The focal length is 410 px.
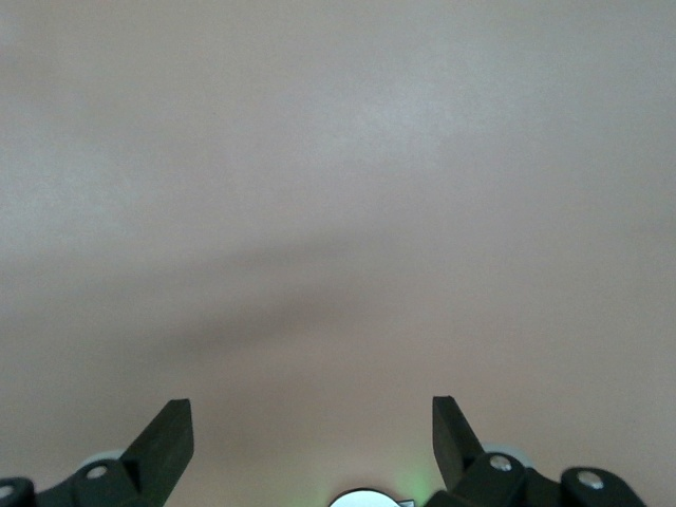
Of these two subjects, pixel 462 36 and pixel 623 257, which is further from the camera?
pixel 623 257

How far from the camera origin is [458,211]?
24.51 inches

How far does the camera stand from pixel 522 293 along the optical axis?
0.645 meters

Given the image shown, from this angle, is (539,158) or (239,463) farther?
(239,463)

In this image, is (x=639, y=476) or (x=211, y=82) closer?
(x=211, y=82)

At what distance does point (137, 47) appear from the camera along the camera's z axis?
0.589 m

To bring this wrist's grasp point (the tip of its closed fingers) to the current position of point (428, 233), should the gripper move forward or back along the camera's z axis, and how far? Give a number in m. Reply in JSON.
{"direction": "forward", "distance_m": 0.467}

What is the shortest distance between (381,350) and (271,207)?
28.9cm

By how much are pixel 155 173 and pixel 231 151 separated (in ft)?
0.404

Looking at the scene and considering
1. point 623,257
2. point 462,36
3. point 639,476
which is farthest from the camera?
point 639,476

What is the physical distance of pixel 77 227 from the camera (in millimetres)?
638

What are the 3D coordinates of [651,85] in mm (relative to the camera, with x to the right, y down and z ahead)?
(447, -245, 583)

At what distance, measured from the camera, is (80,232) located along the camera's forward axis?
640 millimetres

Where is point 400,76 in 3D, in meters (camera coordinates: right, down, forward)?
(0.087, -0.259, 0.589)

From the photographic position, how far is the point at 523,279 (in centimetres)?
64.0

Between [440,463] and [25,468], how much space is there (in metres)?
0.879

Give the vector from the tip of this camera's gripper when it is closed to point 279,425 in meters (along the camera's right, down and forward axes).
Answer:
(-0.094, 0.231, 0.532)

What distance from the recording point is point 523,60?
58.1 centimetres

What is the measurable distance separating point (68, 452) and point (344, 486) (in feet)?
1.603

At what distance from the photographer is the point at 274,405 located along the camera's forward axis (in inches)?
27.11

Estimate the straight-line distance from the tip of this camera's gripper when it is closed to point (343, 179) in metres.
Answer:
0.487

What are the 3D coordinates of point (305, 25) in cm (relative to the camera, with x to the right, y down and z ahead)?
(-5.0, -32.7, 57.8)

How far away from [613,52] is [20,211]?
3.017 feet

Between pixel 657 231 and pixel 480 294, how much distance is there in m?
0.284

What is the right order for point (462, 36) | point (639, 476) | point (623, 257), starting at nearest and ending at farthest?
point (462, 36) → point (623, 257) → point (639, 476)

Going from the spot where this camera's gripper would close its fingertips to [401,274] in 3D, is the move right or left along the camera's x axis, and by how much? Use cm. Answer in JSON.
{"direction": "right", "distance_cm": 10.7}

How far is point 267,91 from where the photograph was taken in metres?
0.595
